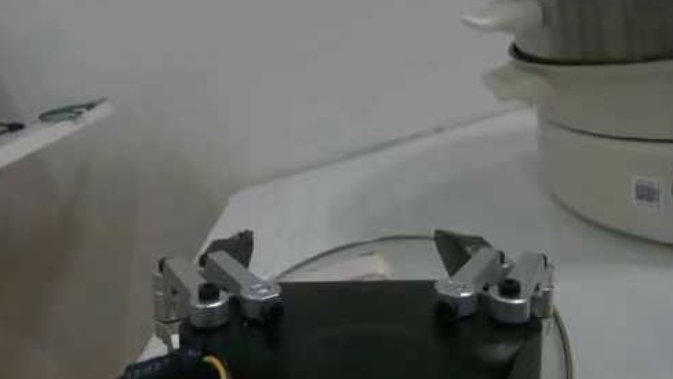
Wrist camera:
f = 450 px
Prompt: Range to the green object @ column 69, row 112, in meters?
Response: roughly 0.555 meters

